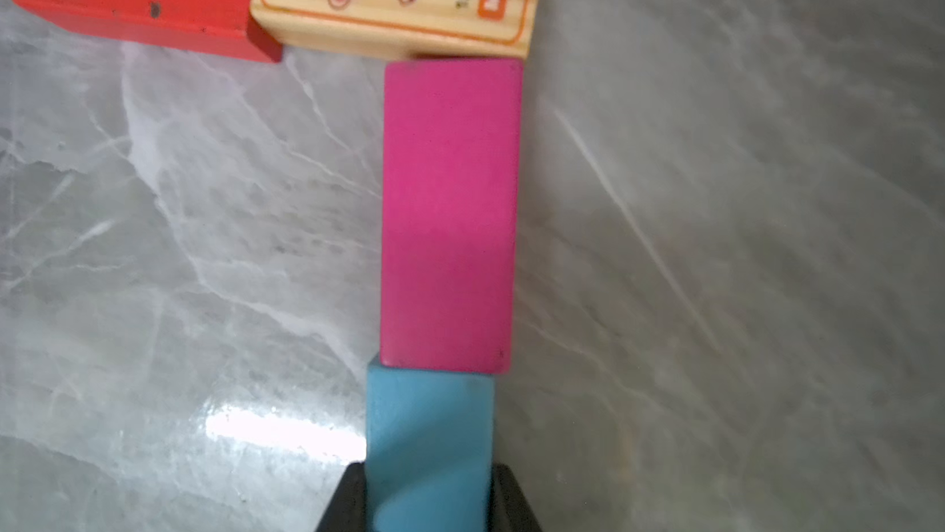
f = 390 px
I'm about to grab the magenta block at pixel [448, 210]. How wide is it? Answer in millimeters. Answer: My estimate is 28 millimeters.
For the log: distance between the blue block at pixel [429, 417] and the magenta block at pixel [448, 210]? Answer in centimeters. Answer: Looks like 4.2 centimeters.
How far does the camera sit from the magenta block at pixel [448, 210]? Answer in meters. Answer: Around 0.080 meters.
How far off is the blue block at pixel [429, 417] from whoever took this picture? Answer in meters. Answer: It's roughly 0.084 meters from the lens.
